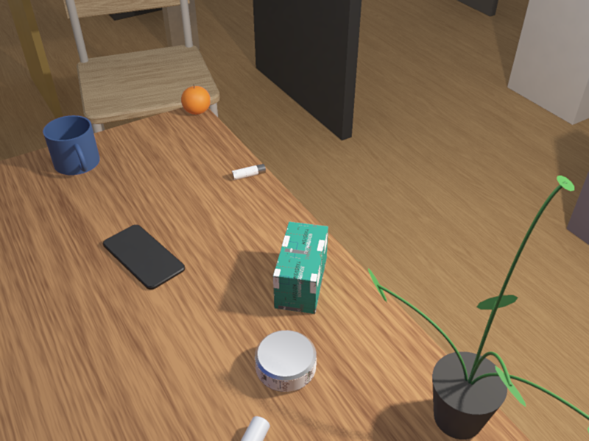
Depth estimate for the box @ [300, 267], please. Use meters.
0.93 metres
Could you estimate how far the battery @ [248, 171] is from the camera? Use meters.
1.21 metres
Need depth of the can @ [286, 361] from the camera. Use meters.
0.85 metres
What is the depth value of the mug @ [74, 150]? Use meters.
1.19 metres
How far do you reckon the can @ [286, 361] is from the box @ [300, 267]? Use meters.
0.15 metres
What is the depth separation between pixel [300, 272] and pixel [510, 354], the farther of the two? Use meters.
0.91 metres
For the log: distance between the battery @ [248, 171] and the mug @ [74, 150]? Use meters.
0.33 metres
what is distance of pixel [339, 227] to the camera
Use meters.
2.26 metres
